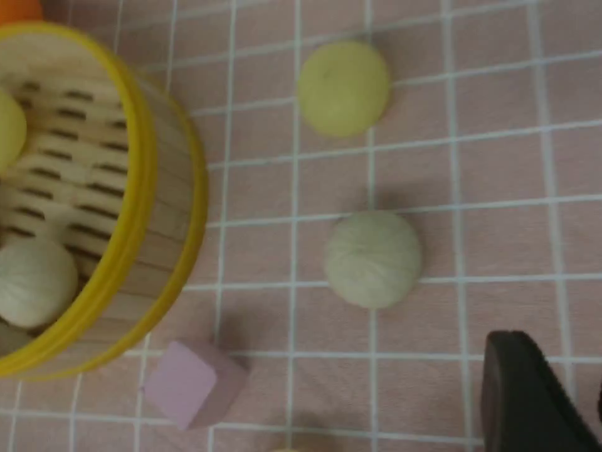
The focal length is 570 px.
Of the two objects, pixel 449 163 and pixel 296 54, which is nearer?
pixel 449 163

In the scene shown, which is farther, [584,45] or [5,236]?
[5,236]

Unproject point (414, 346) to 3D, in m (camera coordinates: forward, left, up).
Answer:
(0.294, -0.059, -0.063)

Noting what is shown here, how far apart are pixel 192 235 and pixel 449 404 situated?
17.7cm

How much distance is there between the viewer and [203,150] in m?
0.374

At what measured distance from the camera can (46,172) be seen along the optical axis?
39.3cm

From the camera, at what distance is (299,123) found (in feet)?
1.156

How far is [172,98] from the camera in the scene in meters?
0.373

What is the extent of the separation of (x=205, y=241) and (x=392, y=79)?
5.90 inches

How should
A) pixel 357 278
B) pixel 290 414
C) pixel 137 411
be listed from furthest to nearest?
pixel 137 411 → pixel 290 414 → pixel 357 278

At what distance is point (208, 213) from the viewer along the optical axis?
362 millimetres

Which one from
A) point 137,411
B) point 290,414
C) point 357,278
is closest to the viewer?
point 357,278

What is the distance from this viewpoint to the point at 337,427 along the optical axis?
0.300 meters

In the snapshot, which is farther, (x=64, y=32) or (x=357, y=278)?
(x=64, y=32)

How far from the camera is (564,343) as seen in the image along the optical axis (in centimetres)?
26.7

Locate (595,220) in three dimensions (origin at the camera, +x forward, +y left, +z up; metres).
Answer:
(0.275, -0.146, 0.003)

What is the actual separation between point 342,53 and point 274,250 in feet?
0.388

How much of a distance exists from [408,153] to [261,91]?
108mm

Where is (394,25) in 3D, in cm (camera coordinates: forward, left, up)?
(34.3, -5.6, 12.1)

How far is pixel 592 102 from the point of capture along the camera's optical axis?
28.8 cm

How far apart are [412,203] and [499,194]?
0.153 ft

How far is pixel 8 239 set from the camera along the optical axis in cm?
37.8

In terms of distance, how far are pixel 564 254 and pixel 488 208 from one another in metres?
0.044
